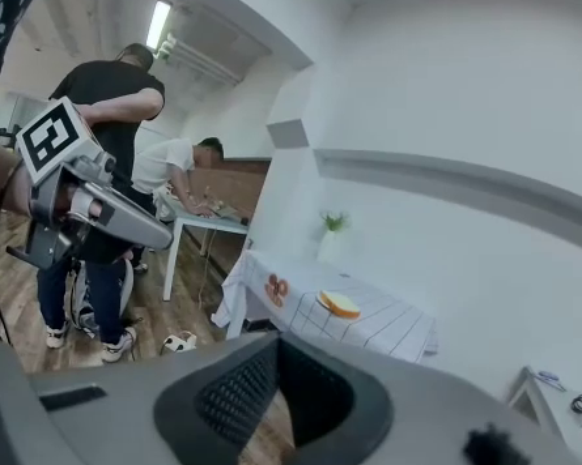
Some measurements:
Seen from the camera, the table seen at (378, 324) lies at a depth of 1.9 feet.
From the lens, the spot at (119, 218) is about 0.5 feet away.
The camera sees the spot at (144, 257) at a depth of 6.4 feet.
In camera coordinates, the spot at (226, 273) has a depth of 7.3 feet.
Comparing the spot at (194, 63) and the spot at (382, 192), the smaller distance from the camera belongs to the spot at (382, 192).
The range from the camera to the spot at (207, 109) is 12.5 feet.
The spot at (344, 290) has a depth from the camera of 2.8 feet.
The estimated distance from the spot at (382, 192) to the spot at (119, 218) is 4.0 feet.
